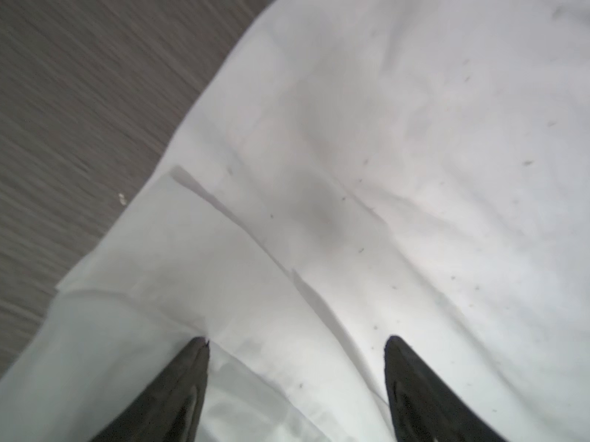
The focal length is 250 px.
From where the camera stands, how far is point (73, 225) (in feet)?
0.325

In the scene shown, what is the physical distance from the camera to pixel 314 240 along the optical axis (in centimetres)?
12.9

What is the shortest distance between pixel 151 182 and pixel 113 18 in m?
0.057

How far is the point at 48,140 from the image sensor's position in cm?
9.1

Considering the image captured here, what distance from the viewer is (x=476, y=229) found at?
14.9 cm

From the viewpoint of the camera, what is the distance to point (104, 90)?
0.304 feet

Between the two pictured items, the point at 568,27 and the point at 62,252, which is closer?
the point at 62,252

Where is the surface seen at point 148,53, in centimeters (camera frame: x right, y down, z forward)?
(-5.8, -6.2, 9.4)

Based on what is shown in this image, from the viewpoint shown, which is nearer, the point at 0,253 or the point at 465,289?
the point at 0,253

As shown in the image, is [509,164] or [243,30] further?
[509,164]

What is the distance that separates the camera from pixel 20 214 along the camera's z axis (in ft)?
0.307

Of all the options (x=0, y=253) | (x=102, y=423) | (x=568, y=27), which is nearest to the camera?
(x=0, y=253)

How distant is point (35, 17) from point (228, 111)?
7.0 centimetres

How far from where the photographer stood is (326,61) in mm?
111

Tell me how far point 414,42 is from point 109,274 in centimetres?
17.4

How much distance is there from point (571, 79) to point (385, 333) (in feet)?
0.606

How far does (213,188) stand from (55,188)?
0.059m

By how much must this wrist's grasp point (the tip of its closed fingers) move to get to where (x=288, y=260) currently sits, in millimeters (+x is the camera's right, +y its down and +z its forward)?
(-1, -29, 33)

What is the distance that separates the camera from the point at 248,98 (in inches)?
4.19

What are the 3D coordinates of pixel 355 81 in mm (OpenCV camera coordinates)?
(29, -62, 116)

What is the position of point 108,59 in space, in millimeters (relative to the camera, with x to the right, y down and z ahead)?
(-71, -57, 91)

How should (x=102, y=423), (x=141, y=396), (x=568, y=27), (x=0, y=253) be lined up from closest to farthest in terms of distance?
(x=141, y=396), (x=0, y=253), (x=102, y=423), (x=568, y=27)

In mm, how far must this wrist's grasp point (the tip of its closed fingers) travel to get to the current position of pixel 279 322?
40

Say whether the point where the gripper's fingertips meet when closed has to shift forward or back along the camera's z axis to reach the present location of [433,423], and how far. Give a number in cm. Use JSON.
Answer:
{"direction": "back", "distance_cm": 3.0}

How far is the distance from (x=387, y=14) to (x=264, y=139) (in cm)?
7.9

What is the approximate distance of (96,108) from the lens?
0.306 ft

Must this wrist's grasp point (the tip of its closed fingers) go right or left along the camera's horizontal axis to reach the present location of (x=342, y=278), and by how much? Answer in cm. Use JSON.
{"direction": "right", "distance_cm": 2.9}
